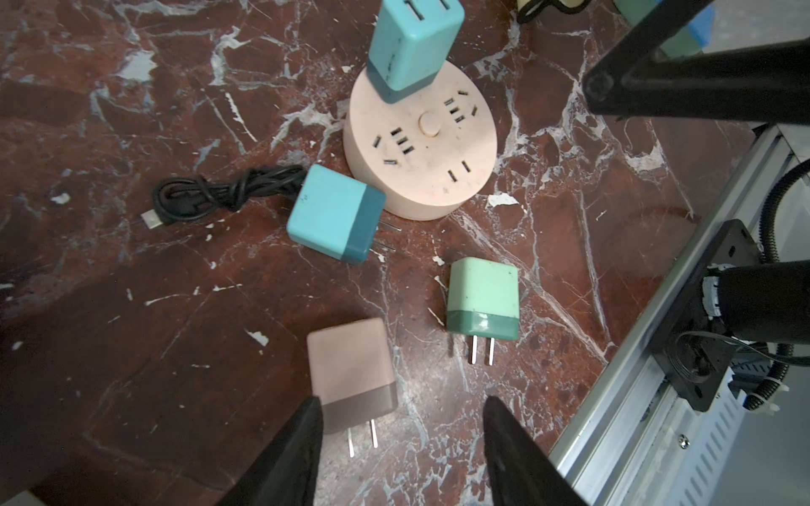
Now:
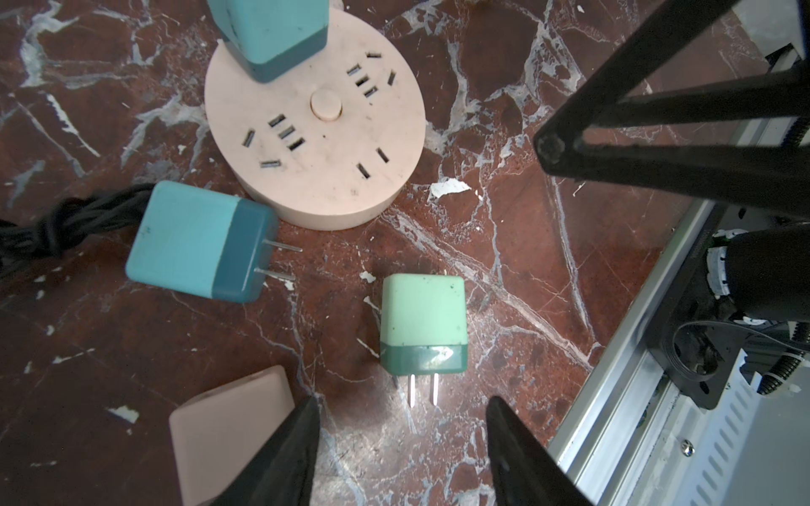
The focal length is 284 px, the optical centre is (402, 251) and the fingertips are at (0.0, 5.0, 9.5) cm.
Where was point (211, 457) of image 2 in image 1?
[335, 373]
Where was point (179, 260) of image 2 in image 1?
[325, 222]
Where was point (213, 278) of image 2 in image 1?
[347, 238]
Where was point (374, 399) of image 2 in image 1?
[438, 359]
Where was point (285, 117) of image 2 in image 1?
[402, 130]
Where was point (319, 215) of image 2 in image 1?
[422, 204]
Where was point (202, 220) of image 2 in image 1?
[341, 195]
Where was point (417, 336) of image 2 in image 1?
[483, 306]
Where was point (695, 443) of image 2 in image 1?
[690, 438]
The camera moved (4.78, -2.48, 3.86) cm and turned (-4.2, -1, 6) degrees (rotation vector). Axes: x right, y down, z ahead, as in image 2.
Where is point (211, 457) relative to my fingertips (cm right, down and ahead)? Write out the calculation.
In image 1: (335, 373)
Lens distortion: small
Corrected for the turn = (335, 373) rotated by (4.2, 1, -6) degrees = (354, 355)
Disparity in x = 354 - 211 = 143 px
Pixels from centre = 354 - 402 = -48 px
Depth = (focal length * move right - pixels from centre * move ahead) / disparity = (284 * 4.78 - (-48) * 3.86) / 143 = (1357.52 - (-185.28)) / 143 = 1542.8 / 143 = 10.8 cm
Right of the camera: about -7.3 cm
Down from the camera: about 7.4 cm
From the fingertips = (right, down, depth) - fingertips = (-7.3, 7.4, 10.8) - (0.0, 5.0, 9.5) = (-7.3, 2.4, 1.3) cm
Is that point where the fingertips would close? no
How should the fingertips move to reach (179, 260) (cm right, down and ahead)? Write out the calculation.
In image 1: (325, 222)
Lens distortion: small
Corrected for the turn = (325, 222) rotated by (4.2, 1, -6) degrees = (326, 209)
Disparity in x = 326 - 179 = 147 px
Pixels from centre = 326 - 402 = -76 px
Depth = (focal length * move right - pixels from centre * move ahead) / disparity = (284 * 4.78 - (-76) * 3.86) / 147 = (1357.52 - (-293.36)) / 147 = 1650.88 / 147 = 11.2 cm
Right of the camera = (x - centre x) * depth / focal length = (179 - 402) * 11.2 / 284 = -8.8 cm
Down from the camera = (y - centre y) * depth / focal length = (260 - 251) * 11.2 / 284 = 0.4 cm
From the fingertips = (right, down, depth) - fingertips = (-8.8, 0.4, 11.2) - (0.0, 5.0, 9.5) = (-8.8, -4.6, 1.7) cm
Is that point where the fingertips would close? no
